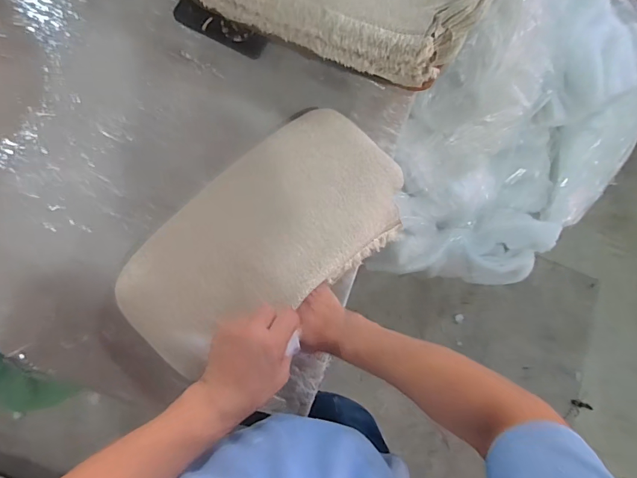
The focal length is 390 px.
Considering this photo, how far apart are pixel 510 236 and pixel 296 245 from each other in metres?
0.644

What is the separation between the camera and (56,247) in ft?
1.957

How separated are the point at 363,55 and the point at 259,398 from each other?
0.499m

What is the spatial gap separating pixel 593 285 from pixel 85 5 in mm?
1604

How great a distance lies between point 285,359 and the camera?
1.500ft

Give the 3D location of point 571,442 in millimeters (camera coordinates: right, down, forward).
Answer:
(226, 182, 350)

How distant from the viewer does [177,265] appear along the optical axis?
0.543 metres

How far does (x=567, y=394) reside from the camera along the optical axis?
1355 mm

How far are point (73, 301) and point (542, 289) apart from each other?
1.356 metres

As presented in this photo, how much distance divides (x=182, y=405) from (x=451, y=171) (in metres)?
0.700

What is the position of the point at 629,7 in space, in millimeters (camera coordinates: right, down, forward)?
(785, -585, 989)

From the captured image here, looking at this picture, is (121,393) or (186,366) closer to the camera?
(186,366)

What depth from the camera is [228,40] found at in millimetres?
688

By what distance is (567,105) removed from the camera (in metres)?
0.904

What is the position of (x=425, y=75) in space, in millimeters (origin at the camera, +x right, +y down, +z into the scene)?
(169, -257, 617)

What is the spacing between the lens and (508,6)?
28.47 inches

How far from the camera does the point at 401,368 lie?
488 millimetres

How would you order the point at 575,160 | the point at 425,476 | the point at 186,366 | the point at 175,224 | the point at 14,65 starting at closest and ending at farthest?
the point at 186,366 → the point at 175,224 → the point at 14,65 → the point at 575,160 → the point at 425,476

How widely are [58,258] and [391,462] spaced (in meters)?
0.571

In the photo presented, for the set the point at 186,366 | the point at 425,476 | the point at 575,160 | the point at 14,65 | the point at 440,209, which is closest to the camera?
the point at 186,366

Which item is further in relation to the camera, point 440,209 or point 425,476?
point 425,476

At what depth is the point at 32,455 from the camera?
4.009 feet

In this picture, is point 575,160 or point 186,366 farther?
point 575,160
